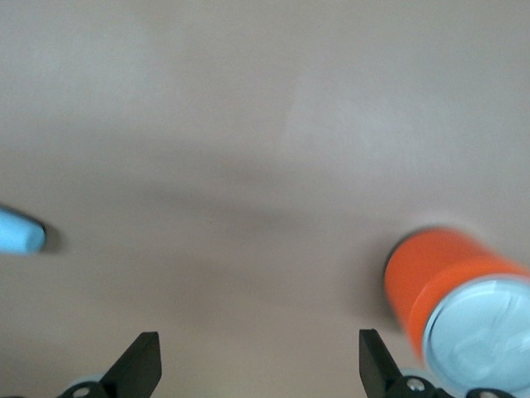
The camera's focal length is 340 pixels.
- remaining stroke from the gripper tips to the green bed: Green bed not found
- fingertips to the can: 33.3 centimeters
